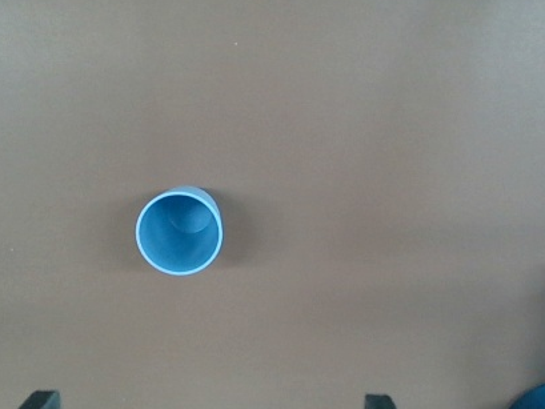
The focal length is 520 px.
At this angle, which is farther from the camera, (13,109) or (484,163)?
(484,163)

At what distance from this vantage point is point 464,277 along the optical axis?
1.960 ft

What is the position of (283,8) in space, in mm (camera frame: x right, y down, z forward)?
(10, -201, 535)

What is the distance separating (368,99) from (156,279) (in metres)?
0.305

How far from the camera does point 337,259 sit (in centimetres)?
58.5

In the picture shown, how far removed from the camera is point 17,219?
21.87 inches

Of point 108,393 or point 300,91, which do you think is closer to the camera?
point 300,91

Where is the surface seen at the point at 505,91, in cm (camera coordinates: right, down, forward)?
(24.9, -12.1, 56.3)

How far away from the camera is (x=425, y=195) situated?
0.578 meters

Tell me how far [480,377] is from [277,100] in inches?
16.05

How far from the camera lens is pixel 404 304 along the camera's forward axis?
23.60 inches

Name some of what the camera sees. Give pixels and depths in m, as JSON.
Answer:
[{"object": "slate-blue cup", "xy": [179, 231], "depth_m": 0.561}]

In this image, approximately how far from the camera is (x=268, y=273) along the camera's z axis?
1.914 ft

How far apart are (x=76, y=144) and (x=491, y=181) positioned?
454mm

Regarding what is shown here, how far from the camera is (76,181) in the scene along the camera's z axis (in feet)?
1.813

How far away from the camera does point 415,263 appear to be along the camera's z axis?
0.591 m

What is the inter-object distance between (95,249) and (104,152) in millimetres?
109
